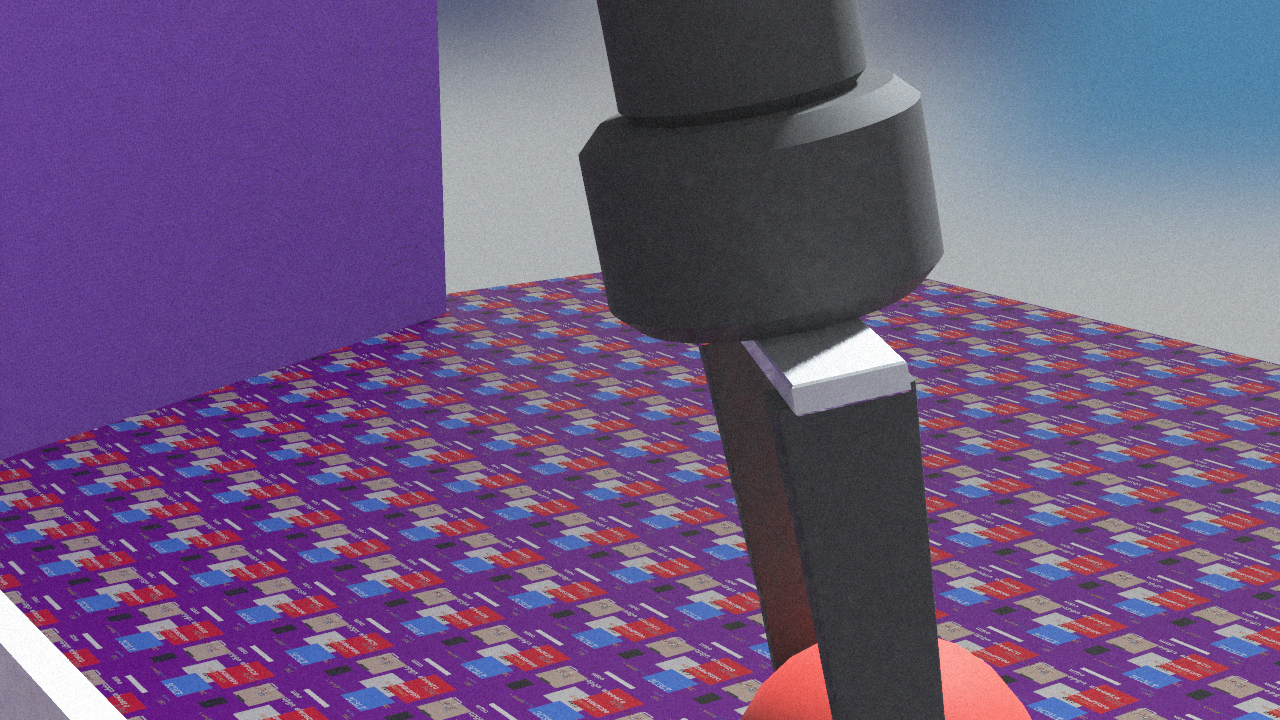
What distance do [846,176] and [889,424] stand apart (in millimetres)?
49

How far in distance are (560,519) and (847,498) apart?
356.7 centimetres

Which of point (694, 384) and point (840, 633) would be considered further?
point (694, 384)

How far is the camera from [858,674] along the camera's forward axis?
1.216ft

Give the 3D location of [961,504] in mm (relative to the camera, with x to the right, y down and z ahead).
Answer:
(677, 304, 3985)

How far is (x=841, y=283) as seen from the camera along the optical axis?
0.37 m

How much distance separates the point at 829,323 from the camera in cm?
37.3

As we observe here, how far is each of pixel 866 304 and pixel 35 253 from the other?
4.22 meters

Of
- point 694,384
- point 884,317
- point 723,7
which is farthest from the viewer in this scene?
point 884,317

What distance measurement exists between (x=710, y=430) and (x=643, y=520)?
0.67 meters

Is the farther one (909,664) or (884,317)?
(884,317)

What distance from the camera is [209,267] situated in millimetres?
4842

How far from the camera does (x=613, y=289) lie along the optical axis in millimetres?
389

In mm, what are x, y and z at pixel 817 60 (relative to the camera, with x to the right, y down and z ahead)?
(34, -58, 368)

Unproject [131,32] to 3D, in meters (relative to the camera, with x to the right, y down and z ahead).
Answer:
(-1.212, -0.780, 4.513)

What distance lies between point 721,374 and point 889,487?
101mm

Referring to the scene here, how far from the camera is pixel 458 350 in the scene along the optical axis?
530.9 centimetres

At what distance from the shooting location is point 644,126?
383mm

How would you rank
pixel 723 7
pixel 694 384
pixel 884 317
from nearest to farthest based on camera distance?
pixel 723 7, pixel 694 384, pixel 884 317

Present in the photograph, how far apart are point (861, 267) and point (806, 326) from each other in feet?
0.05

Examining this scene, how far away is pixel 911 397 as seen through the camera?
351 millimetres

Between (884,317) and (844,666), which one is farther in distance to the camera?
(884,317)

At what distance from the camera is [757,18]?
0.36 meters
